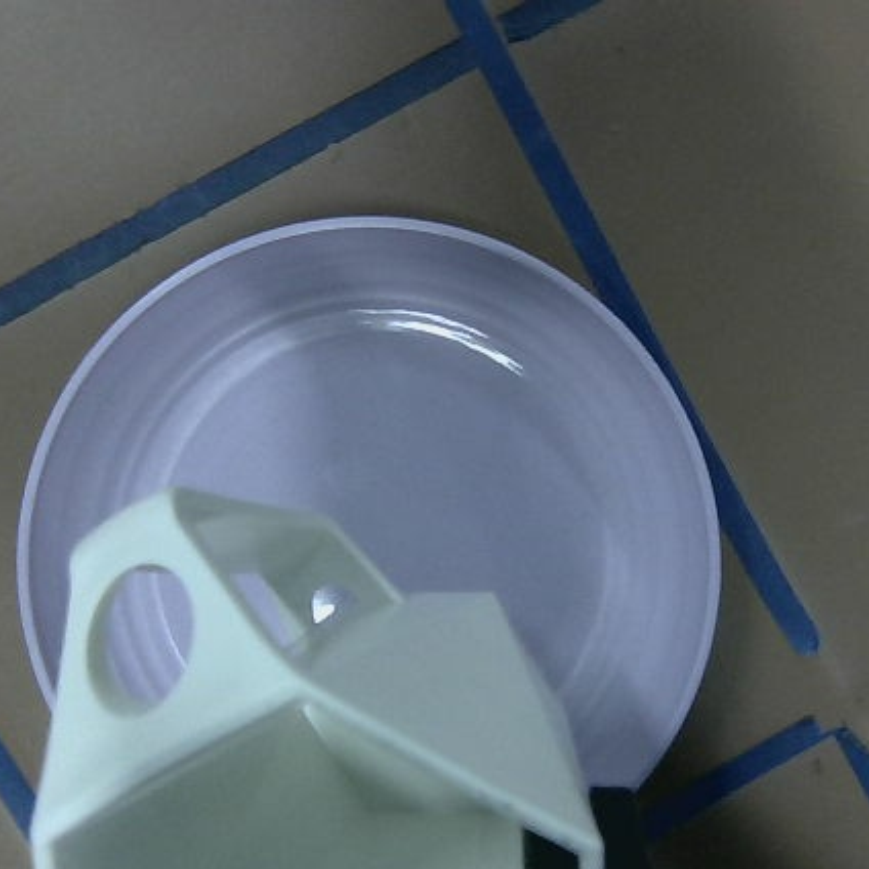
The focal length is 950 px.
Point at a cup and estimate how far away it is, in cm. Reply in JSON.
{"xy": [314, 788], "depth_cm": 18.9}
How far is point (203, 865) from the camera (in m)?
0.17
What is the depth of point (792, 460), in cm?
29.1
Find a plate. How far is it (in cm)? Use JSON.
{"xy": [429, 453], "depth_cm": 27.9}
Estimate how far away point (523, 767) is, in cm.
16.0
